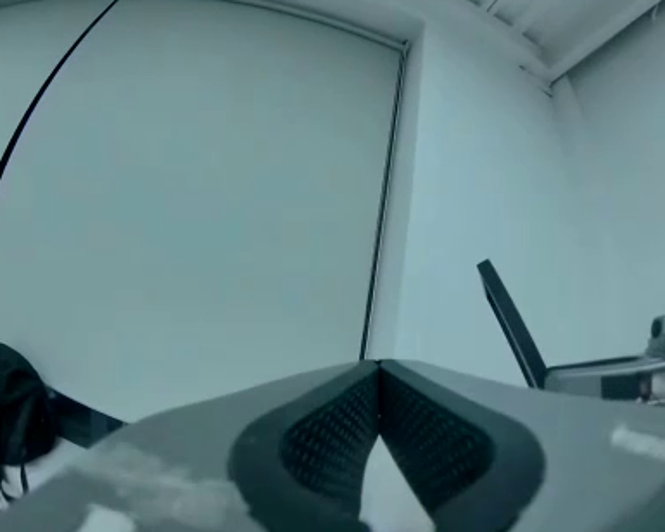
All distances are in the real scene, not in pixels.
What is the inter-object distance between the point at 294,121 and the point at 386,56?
0.677m

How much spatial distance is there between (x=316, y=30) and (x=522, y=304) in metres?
1.579

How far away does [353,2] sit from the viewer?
0.890 metres

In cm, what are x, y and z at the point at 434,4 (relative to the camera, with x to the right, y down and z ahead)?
(48.3, -131.1, 84.8)

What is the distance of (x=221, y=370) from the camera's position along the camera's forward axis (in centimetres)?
79.5

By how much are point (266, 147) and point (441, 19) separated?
116.7cm

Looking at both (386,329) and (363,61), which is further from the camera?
(363,61)

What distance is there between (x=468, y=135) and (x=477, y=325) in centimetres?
73.9

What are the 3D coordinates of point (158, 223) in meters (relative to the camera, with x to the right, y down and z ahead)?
(-0.587, -0.123, 0.799)

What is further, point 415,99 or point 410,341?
point 415,99

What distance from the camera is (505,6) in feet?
2.702

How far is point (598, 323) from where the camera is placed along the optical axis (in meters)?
0.844

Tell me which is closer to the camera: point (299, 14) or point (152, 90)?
point (152, 90)

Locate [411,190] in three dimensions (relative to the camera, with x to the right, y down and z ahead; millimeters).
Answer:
(257, -242, 793)

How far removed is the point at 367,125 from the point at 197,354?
1.061 meters

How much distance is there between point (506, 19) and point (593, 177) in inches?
42.00

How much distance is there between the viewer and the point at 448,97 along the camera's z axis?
876mm

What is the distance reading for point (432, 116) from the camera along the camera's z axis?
846mm

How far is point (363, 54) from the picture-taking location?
1031mm

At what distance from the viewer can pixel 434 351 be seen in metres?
0.750

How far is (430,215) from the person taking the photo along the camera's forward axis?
0.796 m
